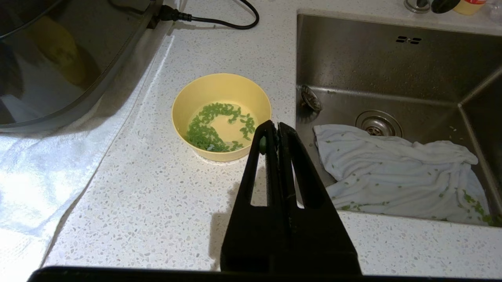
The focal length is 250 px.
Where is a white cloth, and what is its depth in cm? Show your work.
Position in the image: (403, 178)
Edge pixels: (323, 165), (479, 182)
Size in pixels = √((479 - 323)² + (182 - 165)²) = 157 px
True size ≈ 32.7 cm
Distance from the camera = focal length · true size / size in pixels = 250 · 32.7 / 157 = 52.1 cm
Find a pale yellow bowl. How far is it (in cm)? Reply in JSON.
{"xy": [217, 87], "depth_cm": 31.6}
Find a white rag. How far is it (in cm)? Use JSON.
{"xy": [49, 159], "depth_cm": 29.3}
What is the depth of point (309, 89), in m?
0.598
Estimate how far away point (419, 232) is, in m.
0.283
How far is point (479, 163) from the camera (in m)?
0.543
